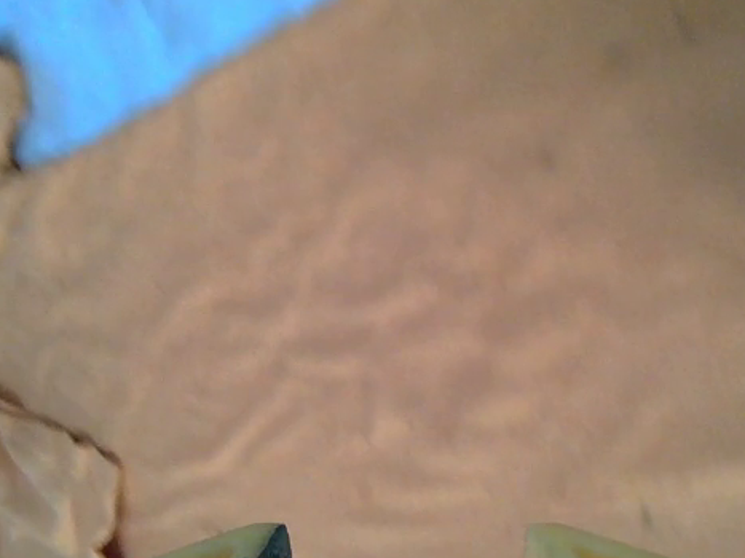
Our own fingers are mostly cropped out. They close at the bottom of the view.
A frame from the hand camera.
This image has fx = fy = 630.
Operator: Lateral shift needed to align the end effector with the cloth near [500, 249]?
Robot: Should be 1.1 in right.
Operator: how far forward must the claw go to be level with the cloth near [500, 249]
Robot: Around 4.1 in to go.
